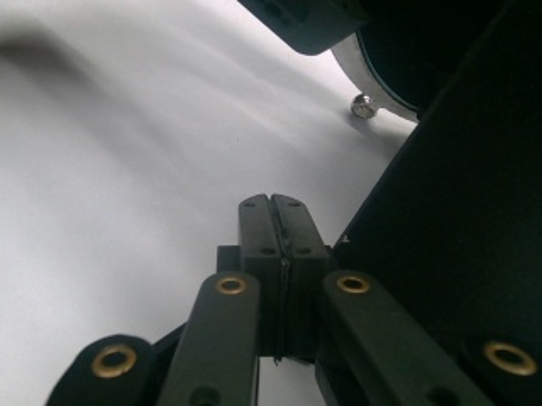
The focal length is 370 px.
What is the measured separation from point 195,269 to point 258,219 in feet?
0.126

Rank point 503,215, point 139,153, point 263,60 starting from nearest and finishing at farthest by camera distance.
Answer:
point 503,215
point 139,153
point 263,60

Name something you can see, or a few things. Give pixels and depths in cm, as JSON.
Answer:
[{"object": "black stand panel", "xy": [490, 229], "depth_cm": 7.3}]

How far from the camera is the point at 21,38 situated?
17.1 centimetres

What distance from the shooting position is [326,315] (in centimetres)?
6.7

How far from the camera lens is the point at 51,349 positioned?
0.324 ft

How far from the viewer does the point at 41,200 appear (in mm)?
124

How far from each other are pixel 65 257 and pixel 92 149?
0.048 m

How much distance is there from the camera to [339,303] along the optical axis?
6.4 centimetres

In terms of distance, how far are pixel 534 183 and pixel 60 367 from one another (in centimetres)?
12.0

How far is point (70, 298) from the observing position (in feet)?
0.352

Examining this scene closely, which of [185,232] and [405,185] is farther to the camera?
[185,232]

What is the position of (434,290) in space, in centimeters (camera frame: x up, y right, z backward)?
(-1.8, 3.3, -7.8)

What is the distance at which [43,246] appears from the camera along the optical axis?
115mm

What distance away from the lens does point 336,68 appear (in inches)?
7.79

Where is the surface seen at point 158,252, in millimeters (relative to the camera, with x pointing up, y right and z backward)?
(-17, -38, -121)

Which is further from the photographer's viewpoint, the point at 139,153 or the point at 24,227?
the point at 139,153
